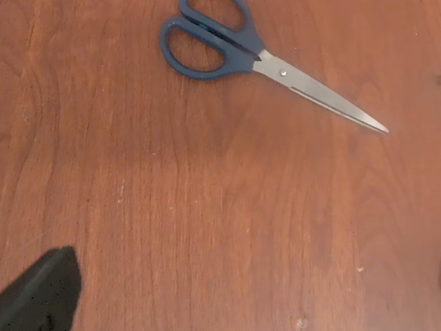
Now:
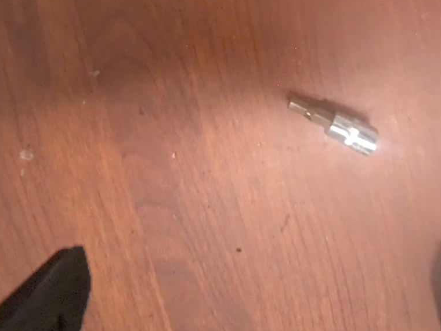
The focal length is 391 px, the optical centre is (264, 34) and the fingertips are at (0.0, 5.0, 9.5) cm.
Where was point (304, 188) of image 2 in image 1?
out of view
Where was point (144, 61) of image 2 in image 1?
[394, 269]
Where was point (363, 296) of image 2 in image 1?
out of view
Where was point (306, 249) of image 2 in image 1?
out of view
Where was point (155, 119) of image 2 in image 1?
[396, 315]
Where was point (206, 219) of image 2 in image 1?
out of view
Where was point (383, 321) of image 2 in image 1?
out of view
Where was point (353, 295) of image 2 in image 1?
out of view
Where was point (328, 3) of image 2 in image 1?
out of view
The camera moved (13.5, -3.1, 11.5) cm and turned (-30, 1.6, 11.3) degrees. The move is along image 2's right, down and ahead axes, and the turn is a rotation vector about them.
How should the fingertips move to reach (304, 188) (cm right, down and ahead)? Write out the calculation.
Match in image 1: out of view, so can't triangulate
Estimated depth ≈ 17.4 cm
Right of the camera ≈ 1.8 cm
Down from the camera ≈ 6.4 cm
From the fingertips = (right, down, depth) - fingertips = (1.8, 6.4, 17.4) - (0.0, 5.0, 9.5) = (1.8, 1.4, 7.9) cm
Between the fingers? no
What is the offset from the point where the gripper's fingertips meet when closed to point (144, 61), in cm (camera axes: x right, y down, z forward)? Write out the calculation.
Match in image 1: (394, 269)
Lens distortion: small
Without the rotation = (394, 269) rotated by (30, -1.6, -11.3) degrees = (385, 17)
Shift in x = 385 - 144 = 241 px
Pixels from centre = 385 - 264 = 121 px
Depth = (focal length * move right - pixels from centre * move ahead) / shift = (391 * 13.5 - 121 * 11.5) / 241 = (5278.5 - 1391.5) / 241 = 3887 / 241 = 16.1 cm
Right of the camera = (x - centre x) * depth / focal length = (144 - 264) * 16.1 / 391 = -4.9 cm
Down from the camera = (y - centre y) * depth / focal length = (61 - 34) * 16.1 / 391 = 1.1 cm
From the fingertips = (right, down, depth) - fingertips = (-4.9, 1.1, 16.1) - (0.0, 5.0, 9.5) = (-4.9, -3.9, 6.6) cm
Between the fingers? no
